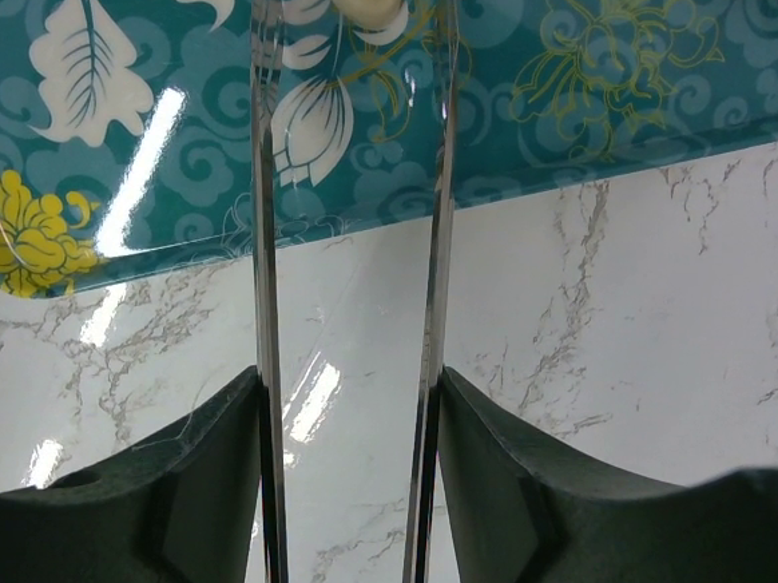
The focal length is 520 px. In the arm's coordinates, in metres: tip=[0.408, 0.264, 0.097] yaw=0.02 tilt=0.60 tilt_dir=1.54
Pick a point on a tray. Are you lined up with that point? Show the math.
Tray: at (627, 131)
Going straight down, the gripper lands at: (343, 305)
Gap right in the image: about 0.112 m
Gap up in the image: about 0.073 m
Image right, in the arm's axes = (cos(yaw), sin(yaw)) = (cos(0.02), sin(0.02)) = (1.000, 0.020)
Image up, in the arm's axes = (-sin(yaw), cos(yaw)) = (-0.020, 1.000)
Move = gap right * image right + gap up * image up = 0.112 * (1.000, 0.020) + 0.073 * (-0.020, 1.000) = (0.111, 0.075) m
New position = tip + move = (0.408, 0.264) + (0.111, 0.075) = (0.519, 0.339) m
Distance to move = sqrt(0.111^2 + 0.075^2) = 0.134 m
Lined up (within 0.02 m)? 0.134 >= 0.02, so no
